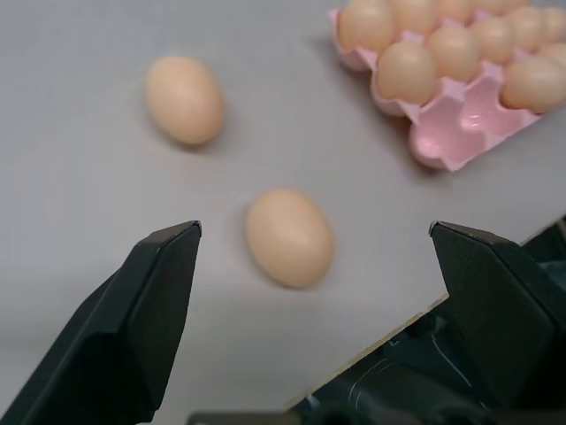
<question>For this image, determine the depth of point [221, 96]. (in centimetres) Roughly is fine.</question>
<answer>Depth: 18 centimetres.</answer>
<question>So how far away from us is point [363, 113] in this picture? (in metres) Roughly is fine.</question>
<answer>That's 0.23 metres.</answer>
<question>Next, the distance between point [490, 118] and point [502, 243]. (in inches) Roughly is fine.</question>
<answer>Around 9 inches.</answer>
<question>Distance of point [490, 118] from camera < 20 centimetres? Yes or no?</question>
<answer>No</answer>
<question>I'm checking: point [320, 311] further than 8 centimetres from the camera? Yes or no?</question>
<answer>Yes</answer>
